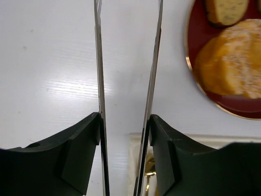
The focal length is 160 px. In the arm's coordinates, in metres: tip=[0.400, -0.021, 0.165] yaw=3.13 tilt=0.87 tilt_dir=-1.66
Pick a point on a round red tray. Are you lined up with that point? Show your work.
Round red tray: pixel (200, 37)
Spot straight below the gripper: (119, 107)
Gap right in the picture ≈ 0.147 m
Gap up in the picture ≈ 0.132 m
Picture right, in the arm's axes = (cos(yaw), sin(yaw)) = (cos(3.13), sin(3.13)) = (-1.000, 0.012)
Picture up, in the arm's axes = (-sin(yaw), cos(yaw)) = (-0.012, -1.000)
Move = gap right × picture right + gap up × picture up = 0.147 × (-1.000, 0.012) + 0.132 × (-0.012, -1.000) = (-0.149, -0.130) m
New position = tip + move = (0.400, -0.021) + (-0.149, -0.130) = (0.251, -0.151) m
Length of the move = √((-0.149)² + (-0.130)²) = 0.198 m
Lined up (within 0.02 m)? 0.198 ≥ 0.02, so no
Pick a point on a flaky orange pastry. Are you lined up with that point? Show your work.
Flaky orange pastry: pixel (232, 61)
Spot straight below the gripper: (119, 107)
Gap right in the picture ≈ 0.159 m
Gap up in the picture ≈ 0.071 m
Picture right, in the arm's axes = (cos(yaw), sin(yaw)) = (cos(3.13), sin(3.13)) = (-1.000, 0.012)
Picture up, in the arm's axes = (-sin(yaw), cos(yaw)) = (-0.012, -1.000)
Move = gap right × picture right + gap up × picture up = 0.159 × (-1.000, 0.012) + 0.071 × (-0.012, -1.000) = (-0.160, -0.069) m
New position = tip + move = (0.400, -0.021) + (-0.160, -0.069) = (0.240, -0.090) m
Length of the move = √((-0.160)² + (-0.069)²) = 0.174 m
Lined up (within 0.02 m)? 0.174 ≥ 0.02, so no
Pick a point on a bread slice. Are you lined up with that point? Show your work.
Bread slice: pixel (226, 10)
Spot straight below the gripper: (119, 107)
Gap right in the picture ≈ 0.181 m
Gap up in the picture ≈ 0.170 m
Picture right, in the arm's axes = (cos(yaw), sin(yaw)) = (cos(3.13), sin(3.13)) = (-1.000, 0.012)
Picture up, in the arm's axes = (-sin(yaw), cos(yaw)) = (-0.012, -1.000)
Move = gap right × picture right + gap up × picture up = 0.181 × (-1.000, 0.012) + 0.170 × (-0.012, -1.000) = (-0.183, -0.168) m
New position = tip + move = (0.400, -0.021) + (-0.183, -0.168) = (0.217, -0.189) m
Length of the move = √((-0.183)² + (-0.168)²) = 0.248 m
Lined up (within 0.02 m)? 0.248 ≥ 0.02, so no
